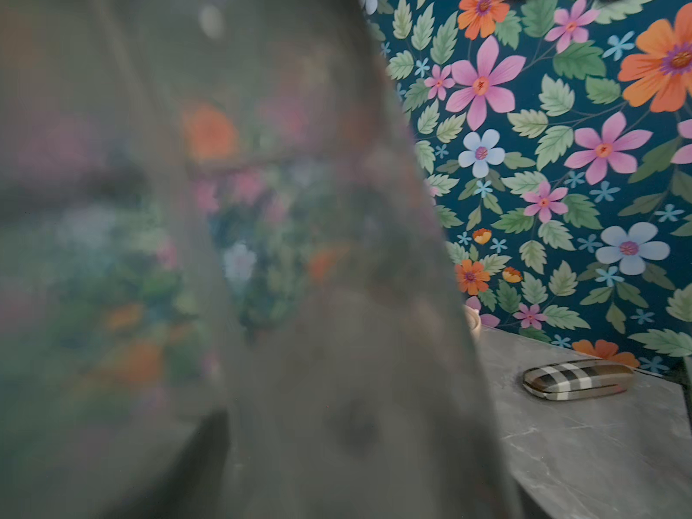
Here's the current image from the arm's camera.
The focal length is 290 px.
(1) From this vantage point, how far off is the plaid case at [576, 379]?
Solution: 43.1 cm
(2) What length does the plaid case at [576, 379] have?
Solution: 18.1 cm
